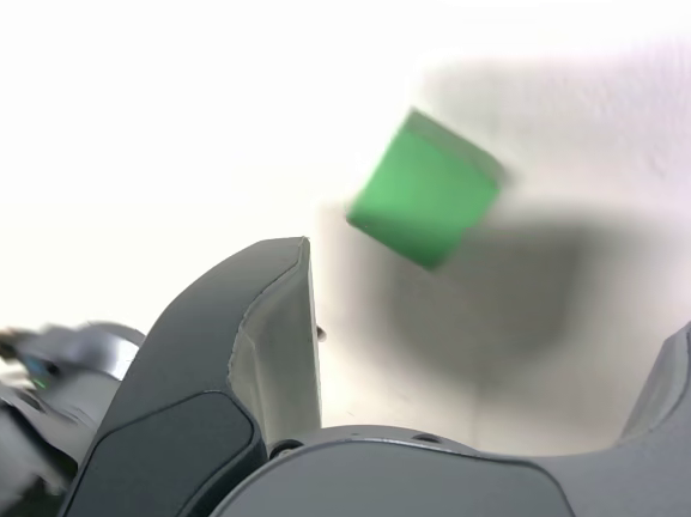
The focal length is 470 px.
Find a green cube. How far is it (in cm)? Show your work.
Position in the image: (425, 190)
Edges: (378, 163), (474, 223)
Size in the image = sqrt((474 - 378)^2 + (223 - 163)^2) = 113 px
Physical size: about 4.0 cm
Depth = focal length * physical size / size in the image = 470 * 4.0 / 113 = 16.6 cm
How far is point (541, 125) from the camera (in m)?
0.18
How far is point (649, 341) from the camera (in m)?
0.20
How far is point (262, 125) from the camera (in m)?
0.21
